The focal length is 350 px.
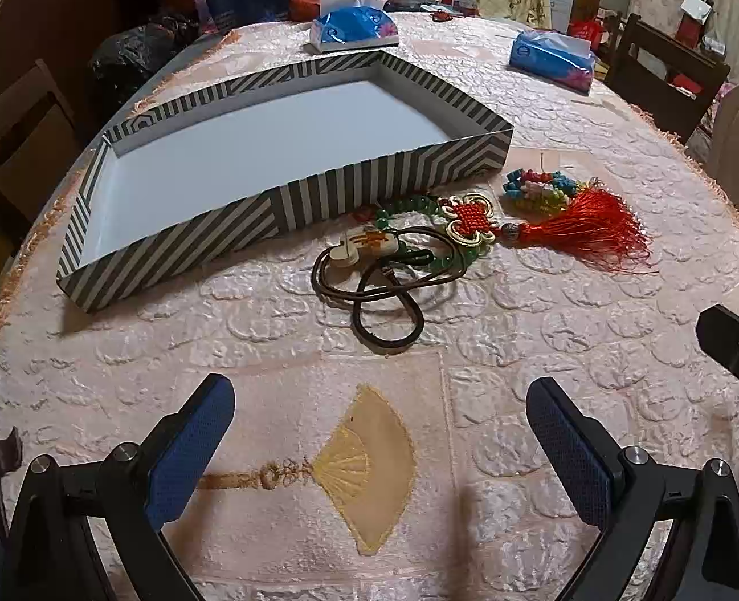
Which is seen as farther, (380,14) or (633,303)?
(380,14)

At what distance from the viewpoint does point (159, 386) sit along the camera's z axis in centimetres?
15.3

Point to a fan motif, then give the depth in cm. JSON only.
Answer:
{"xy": [374, 460], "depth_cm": 13.6}

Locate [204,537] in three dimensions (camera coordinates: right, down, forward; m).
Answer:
(-0.071, 0.102, 0.113)

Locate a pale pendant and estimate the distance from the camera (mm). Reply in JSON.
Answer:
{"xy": [368, 246], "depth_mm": 187}

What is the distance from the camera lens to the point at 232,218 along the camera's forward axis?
0.18 m

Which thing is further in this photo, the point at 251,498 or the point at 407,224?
the point at 407,224

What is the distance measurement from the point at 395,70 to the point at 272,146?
0.570 feet

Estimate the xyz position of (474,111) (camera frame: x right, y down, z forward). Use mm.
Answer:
(86, -155, 250)

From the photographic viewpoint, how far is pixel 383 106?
309 millimetres

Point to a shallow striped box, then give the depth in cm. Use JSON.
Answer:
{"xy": [385, 186], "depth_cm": 21.4}

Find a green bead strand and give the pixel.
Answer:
(413, 209)

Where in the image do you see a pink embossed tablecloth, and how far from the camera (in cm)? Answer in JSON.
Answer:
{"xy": [282, 323], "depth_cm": 17.5}

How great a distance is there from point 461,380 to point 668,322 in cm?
15.2

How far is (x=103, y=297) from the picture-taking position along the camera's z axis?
174 millimetres

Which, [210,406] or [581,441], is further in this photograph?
[210,406]

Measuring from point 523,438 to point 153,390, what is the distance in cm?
18.1

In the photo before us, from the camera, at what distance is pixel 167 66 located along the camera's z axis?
1.747 ft

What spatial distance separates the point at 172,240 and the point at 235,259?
42 millimetres

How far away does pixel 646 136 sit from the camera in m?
0.32

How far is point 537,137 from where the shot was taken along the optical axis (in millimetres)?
285

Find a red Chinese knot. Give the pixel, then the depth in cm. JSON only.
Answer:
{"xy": [470, 223], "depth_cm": 19.6}

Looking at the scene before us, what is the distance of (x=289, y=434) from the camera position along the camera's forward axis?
14.2 cm
